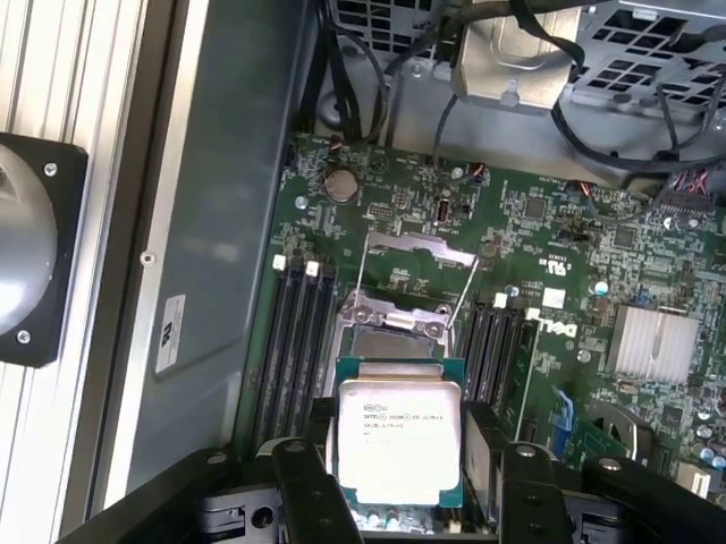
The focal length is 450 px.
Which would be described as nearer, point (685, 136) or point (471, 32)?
point (471, 32)

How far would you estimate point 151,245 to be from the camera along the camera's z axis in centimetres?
14.0

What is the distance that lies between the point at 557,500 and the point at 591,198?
221 mm

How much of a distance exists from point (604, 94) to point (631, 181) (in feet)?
0.196

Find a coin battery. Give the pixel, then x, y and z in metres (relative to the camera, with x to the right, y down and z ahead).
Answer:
(343, 185), at (-0.013, -0.057, 0.280)

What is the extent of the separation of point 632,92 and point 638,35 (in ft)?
0.221

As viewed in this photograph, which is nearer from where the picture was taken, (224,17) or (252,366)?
(224,17)

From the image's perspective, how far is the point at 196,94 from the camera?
0.464 ft

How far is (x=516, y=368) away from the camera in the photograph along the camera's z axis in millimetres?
271

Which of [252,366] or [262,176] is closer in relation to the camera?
[262,176]

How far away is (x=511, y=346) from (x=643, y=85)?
0.177 meters

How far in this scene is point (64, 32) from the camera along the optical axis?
30.9 centimetres

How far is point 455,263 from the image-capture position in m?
0.283

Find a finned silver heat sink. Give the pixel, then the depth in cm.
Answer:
(652, 340), 27.1 cm

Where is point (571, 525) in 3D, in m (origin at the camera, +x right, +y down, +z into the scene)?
(0.037, 0.045, 0.079)

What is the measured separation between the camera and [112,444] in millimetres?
141

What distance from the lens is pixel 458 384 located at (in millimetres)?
154

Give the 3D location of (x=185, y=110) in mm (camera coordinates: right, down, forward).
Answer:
(-55, -52, 138)

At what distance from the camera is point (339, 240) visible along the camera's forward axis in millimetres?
287
